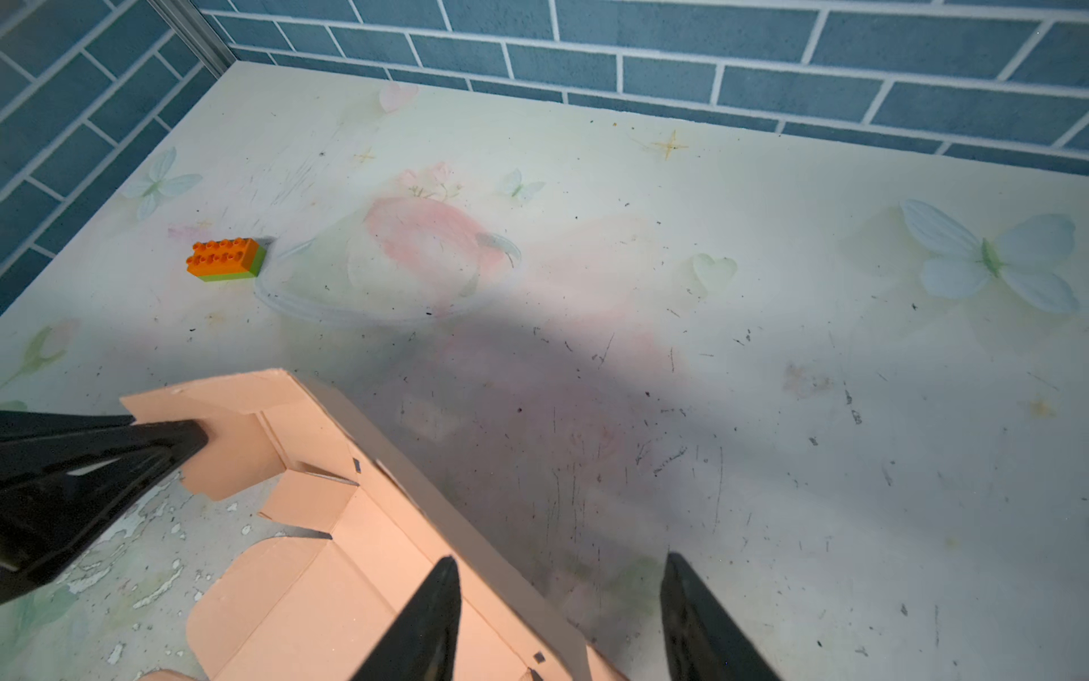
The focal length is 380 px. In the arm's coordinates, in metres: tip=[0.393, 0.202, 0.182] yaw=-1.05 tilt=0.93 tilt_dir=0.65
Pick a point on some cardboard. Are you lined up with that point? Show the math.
Cardboard: pixel (296, 613)
Spot straight below the gripper: (595, 563)
Error right in the picture ~ -0.201 m
Error up in the picture ~ -0.027 m
Picture right, in the arm's axes = (cos(yaw), sin(yaw)) = (cos(-1.05), sin(-1.05)) = (0.498, -0.867)
Picture up, in the arm's axes = (-sin(yaw), cos(yaw)) = (0.867, 0.498)
Move = error right * picture right + error up * picture up = -0.201 * (0.498, -0.867) + (-0.027) * (0.867, 0.498) = (-0.124, 0.161) m
Goal = tip + move = (0.393, 0.202) + (-0.124, 0.161) = (0.269, 0.363) m
Distance to move = sqrt((-0.124)**2 + 0.161**2) = 0.203 m
Lined up (within 0.02 m)? 0.203 >= 0.02, so no
